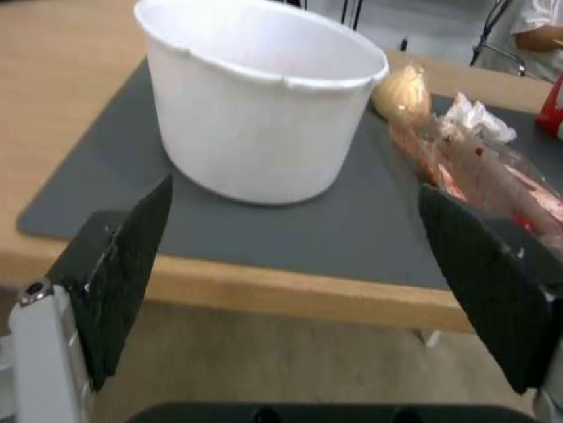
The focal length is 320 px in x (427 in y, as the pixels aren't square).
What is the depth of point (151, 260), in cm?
11.1
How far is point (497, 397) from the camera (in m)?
1.123
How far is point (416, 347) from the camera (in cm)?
120.8
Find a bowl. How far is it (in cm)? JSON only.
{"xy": [257, 121], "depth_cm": 23.6}
